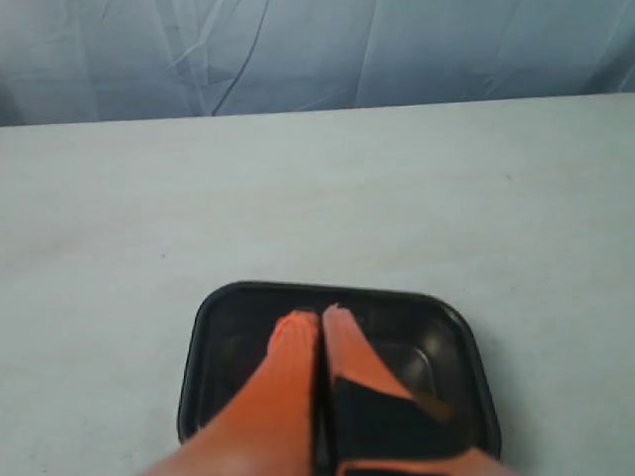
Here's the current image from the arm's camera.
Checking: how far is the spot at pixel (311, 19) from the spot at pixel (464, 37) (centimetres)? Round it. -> about 27 centimetres
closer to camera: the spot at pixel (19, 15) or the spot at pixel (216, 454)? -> the spot at pixel (216, 454)
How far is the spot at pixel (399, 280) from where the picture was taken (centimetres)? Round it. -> about 52 centimetres
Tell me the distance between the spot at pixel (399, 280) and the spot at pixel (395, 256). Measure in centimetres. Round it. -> about 3 centimetres
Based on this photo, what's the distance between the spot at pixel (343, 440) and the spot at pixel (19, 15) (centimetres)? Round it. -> about 69 centimetres
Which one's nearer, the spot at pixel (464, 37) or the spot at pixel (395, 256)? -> the spot at pixel (395, 256)
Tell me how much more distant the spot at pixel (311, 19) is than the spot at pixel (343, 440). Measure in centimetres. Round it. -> about 62 centimetres
